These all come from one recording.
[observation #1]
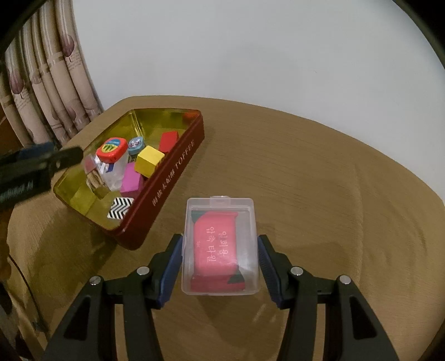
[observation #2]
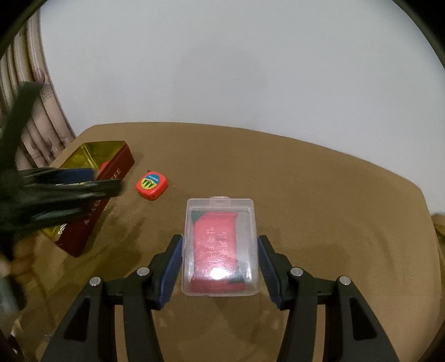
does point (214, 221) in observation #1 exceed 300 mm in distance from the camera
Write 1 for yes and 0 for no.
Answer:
0
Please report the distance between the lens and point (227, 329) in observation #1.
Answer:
131 mm
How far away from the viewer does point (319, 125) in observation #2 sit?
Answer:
323 mm
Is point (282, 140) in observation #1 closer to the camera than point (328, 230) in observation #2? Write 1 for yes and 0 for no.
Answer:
0
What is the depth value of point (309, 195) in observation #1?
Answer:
239 mm
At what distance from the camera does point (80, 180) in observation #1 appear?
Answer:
246 mm
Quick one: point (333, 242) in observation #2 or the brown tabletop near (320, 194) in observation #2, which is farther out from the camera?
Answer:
The brown tabletop near (320, 194) in observation #2
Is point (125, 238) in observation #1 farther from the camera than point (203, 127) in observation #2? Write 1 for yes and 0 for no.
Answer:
0
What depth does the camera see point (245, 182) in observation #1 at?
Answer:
257 mm
